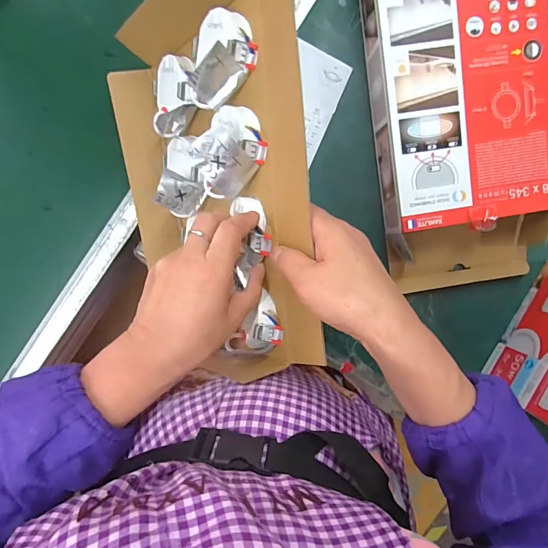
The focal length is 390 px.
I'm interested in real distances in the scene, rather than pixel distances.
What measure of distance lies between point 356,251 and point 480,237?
0.311 meters

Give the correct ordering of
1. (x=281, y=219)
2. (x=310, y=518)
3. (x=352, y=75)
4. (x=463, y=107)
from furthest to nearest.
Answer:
1. (x=352, y=75)
2. (x=463, y=107)
3. (x=281, y=219)
4. (x=310, y=518)

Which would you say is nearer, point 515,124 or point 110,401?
point 110,401

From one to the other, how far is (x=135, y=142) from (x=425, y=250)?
1.203 feet

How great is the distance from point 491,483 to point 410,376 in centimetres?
8.7

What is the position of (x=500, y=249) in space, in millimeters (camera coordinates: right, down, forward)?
(291, -30, 485)

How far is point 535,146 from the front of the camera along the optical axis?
16.49 inches

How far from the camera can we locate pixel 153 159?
0.459m

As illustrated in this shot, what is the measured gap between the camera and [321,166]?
469mm

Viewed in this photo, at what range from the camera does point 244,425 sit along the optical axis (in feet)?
0.935

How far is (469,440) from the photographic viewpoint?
235 millimetres

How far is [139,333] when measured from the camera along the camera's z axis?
0.950 feet

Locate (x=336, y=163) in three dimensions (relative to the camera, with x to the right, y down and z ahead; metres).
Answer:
(0.075, -0.129, 0.468)

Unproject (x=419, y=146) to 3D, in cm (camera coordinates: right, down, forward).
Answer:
(15.6, -13.5, 41.6)

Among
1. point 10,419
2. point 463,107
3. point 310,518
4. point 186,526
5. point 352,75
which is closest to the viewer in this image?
point 186,526

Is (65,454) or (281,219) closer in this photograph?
(65,454)

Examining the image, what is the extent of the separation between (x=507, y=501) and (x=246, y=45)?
0.391 m

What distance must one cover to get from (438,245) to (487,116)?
0.156 meters

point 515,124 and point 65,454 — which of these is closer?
point 65,454

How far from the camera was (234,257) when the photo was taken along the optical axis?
11.36 inches

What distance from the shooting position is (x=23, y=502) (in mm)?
254

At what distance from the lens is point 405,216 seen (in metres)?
0.422

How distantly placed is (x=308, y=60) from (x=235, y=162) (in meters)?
0.213
